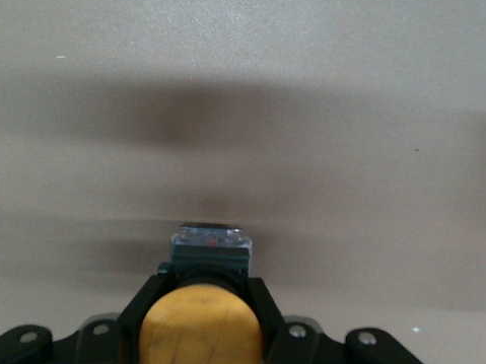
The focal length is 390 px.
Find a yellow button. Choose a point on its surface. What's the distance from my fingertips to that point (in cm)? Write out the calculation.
Where the fingertips would meet: at (209, 299), depth ≈ 16.4 cm
Yellow button: at (199, 333), depth ≈ 11.7 cm
Ahead = object depth - fingertip depth = 11.7 - 16.4 = -4.7 cm
Right of the fingertips ≈ 0.0 cm
Down from the fingertips ≈ -0.7 cm
Total distance = √(ahead² + right² + down²) = √((-4.7)² + 0.0² + (-0.7)²) = 4.8 cm
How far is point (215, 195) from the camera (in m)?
0.20
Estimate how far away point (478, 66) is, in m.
0.19
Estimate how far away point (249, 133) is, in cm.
18.9
